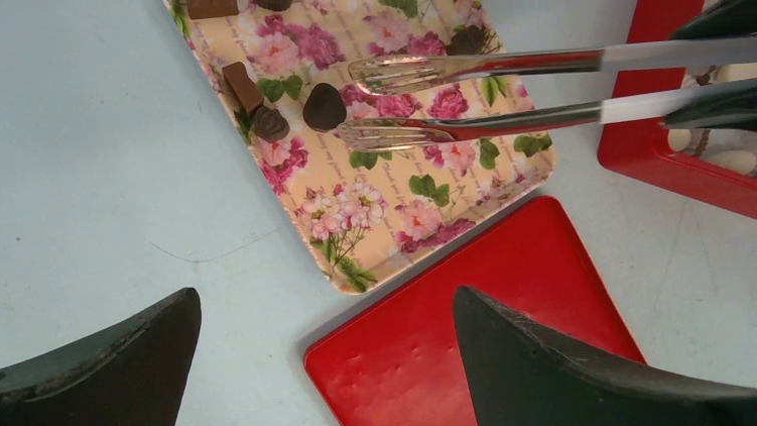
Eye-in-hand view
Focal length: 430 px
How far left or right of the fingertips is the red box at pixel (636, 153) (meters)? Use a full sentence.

To line the gripper up with the red box at pixel (636, 153), it needs to move 0.240 m to the right.

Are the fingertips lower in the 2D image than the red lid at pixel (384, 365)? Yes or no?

No.

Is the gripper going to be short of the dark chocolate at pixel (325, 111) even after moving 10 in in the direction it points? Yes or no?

no

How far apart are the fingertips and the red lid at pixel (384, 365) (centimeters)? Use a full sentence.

The red lid at pixel (384, 365) lies roughly 21.8 cm from the fingertips.

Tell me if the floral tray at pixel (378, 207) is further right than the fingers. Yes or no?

yes

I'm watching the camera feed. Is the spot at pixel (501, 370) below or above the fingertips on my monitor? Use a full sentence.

In the shot, the spot at pixel (501, 370) is below the fingertips.

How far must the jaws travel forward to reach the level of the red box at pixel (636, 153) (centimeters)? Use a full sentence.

The approach depth from the fingertips to the red box at pixel (636, 153) is about 18.3 cm.

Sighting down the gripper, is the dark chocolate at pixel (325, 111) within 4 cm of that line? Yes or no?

no

